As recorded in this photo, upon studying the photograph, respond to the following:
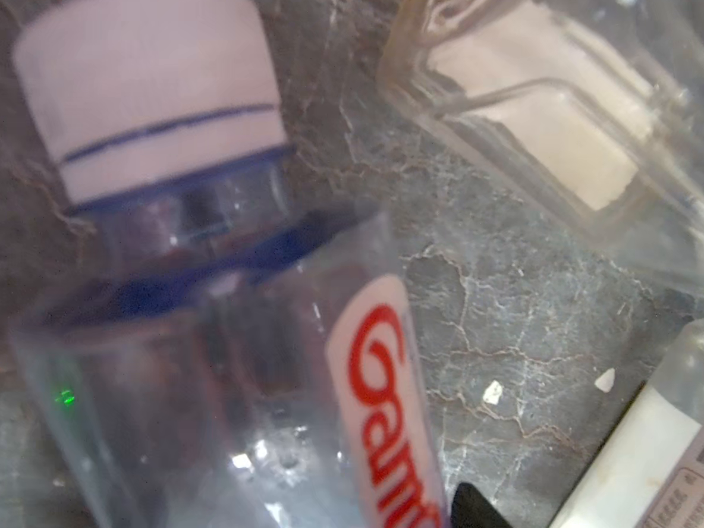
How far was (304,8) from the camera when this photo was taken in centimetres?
8.7

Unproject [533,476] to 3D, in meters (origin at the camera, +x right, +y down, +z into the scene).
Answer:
(0.062, 0.069, 0.144)

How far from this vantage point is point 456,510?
92mm

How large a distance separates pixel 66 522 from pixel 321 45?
11.7 centimetres

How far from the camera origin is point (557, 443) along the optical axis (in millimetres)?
146

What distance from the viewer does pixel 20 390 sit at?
0.076 meters

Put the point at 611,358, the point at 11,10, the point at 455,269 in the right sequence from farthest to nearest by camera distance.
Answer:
the point at 611,358 > the point at 455,269 > the point at 11,10

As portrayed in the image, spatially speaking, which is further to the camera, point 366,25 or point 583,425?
point 583,425

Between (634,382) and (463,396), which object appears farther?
(634,382)

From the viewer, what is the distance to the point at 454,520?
0.092 m

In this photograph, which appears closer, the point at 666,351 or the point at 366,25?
the point at 366,25

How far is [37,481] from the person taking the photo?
0.262 ft

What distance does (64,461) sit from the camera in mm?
81

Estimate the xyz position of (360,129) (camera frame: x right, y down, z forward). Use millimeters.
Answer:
(1, -29, 96)

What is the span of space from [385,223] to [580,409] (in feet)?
0.333

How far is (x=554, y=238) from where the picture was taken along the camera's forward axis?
0.417ft

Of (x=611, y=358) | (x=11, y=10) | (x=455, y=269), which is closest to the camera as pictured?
(x=11, y=10)

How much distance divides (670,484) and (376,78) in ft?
0.422

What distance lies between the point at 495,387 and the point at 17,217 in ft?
0.430

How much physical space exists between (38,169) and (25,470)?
61 millimetres

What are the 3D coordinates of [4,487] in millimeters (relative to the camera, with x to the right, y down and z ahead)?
(-76, 46, 77)

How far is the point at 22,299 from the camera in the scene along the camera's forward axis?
73 mm

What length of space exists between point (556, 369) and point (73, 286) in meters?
0.141
